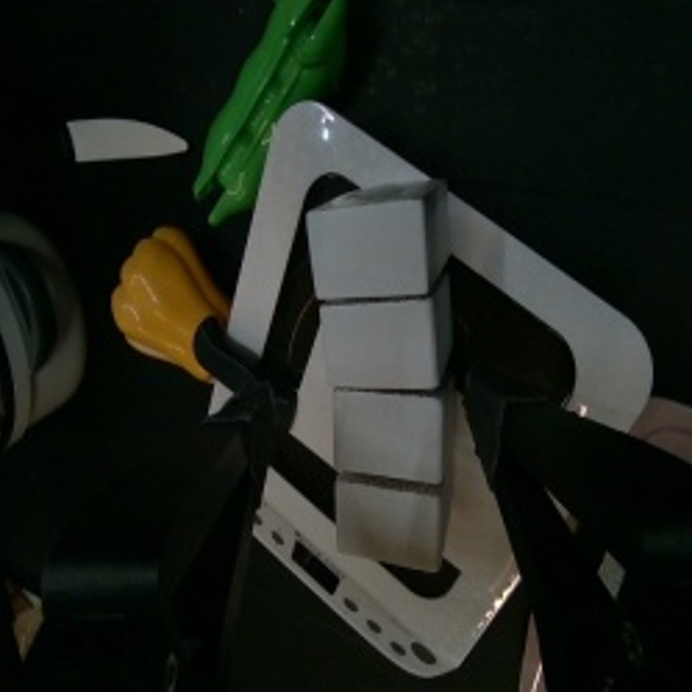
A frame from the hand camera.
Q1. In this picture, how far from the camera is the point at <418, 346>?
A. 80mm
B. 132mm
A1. B.

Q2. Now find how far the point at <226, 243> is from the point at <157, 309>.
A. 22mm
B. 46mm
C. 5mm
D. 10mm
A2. B.

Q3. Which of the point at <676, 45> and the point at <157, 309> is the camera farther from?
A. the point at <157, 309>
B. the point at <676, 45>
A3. A.

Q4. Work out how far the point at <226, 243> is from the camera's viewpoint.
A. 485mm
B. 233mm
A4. B.

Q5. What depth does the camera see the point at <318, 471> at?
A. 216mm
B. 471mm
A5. A.

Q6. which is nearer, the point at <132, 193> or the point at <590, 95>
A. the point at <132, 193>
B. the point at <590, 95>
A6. B.

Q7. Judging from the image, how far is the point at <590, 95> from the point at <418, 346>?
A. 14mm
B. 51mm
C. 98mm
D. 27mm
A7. C.

